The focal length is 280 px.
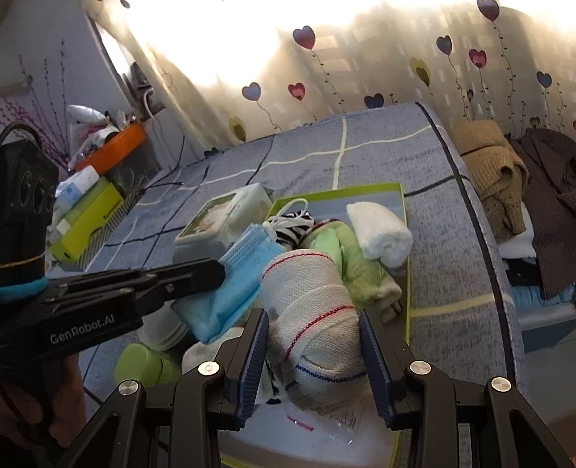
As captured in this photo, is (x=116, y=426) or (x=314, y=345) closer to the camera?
(x=116, y=426)

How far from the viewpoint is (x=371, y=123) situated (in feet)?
1.61

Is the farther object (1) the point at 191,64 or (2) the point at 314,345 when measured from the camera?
(1) the point at 191,64

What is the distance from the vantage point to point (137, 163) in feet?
2.82

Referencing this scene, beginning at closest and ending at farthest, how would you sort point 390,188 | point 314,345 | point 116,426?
1. point 116,426
2. point 314,345
3. point 390,188

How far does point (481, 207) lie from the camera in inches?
9.21

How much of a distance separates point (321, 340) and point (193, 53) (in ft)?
2.47

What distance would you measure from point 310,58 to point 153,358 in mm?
680

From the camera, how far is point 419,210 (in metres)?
0.28

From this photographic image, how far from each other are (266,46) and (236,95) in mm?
148

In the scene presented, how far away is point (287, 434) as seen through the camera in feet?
0.53

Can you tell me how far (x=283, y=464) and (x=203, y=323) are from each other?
11.7 cm

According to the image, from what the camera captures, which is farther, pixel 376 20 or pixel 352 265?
pixel 376 20

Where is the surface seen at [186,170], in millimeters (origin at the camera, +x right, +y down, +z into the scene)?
(-289, -182, 738)

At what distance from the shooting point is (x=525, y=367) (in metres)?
0.12

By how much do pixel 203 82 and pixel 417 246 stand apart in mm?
666

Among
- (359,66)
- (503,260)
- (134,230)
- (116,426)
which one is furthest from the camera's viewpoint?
(134,230)

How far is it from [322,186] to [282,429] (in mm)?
311

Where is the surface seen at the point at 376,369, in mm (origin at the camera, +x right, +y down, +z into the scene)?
(29, 46, 82)

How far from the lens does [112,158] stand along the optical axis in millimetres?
732

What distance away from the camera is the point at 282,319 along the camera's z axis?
11.7 cm

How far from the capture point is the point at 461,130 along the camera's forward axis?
1.550 feet

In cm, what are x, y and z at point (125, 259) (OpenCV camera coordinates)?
(-33.3, 4.8, 49.5)
